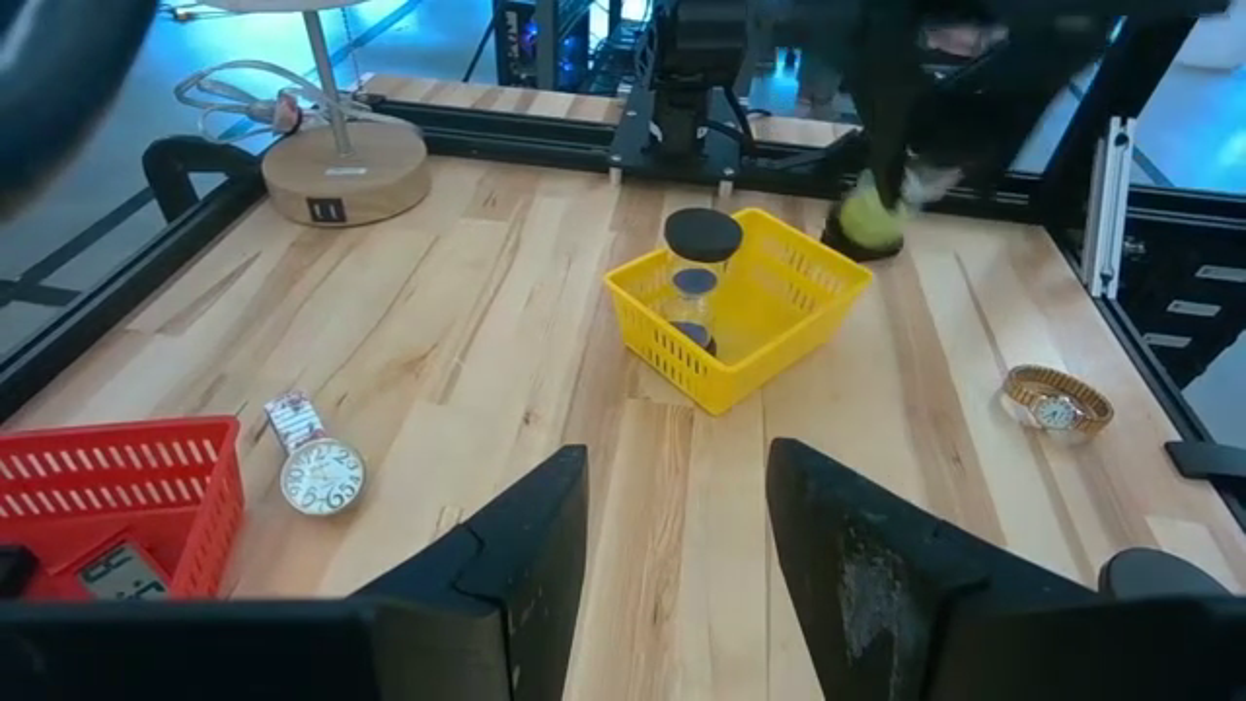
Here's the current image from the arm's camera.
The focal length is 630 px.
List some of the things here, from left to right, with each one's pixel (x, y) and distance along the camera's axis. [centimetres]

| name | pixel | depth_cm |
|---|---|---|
| digital device | [123, 571] | 29.1 |
| red plastic basket | [170, 489] | 32.0 |
| gold wristwatch | [320, 476] | 32.7 |
| lamp with wooden base | [343, 172] | 53.6 |
| black round object | [694, 234] | 36.7 |
| clear jar | [699, 242] | 36.3 |
| yellow plastic basket | [785, 293] | 47.4 |
| gold wristwatch | [1052, 398] | 40.6 |
| black round object | [1136, 573] | 22.5 |

